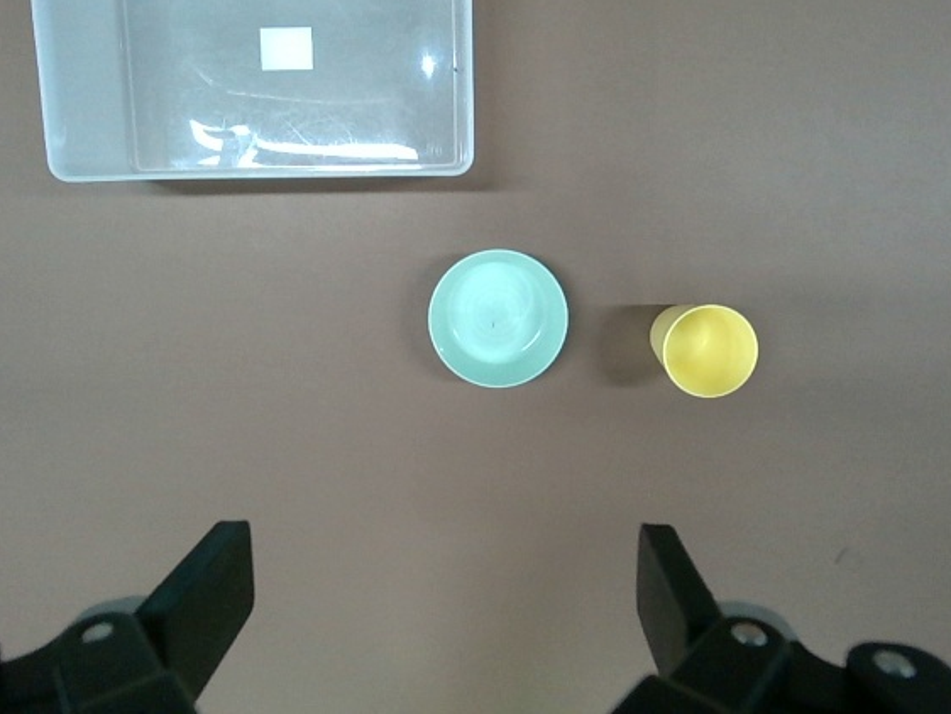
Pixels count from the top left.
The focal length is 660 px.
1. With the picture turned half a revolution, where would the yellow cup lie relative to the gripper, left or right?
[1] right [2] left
2
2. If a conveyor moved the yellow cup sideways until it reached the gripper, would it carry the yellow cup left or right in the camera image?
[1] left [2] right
1
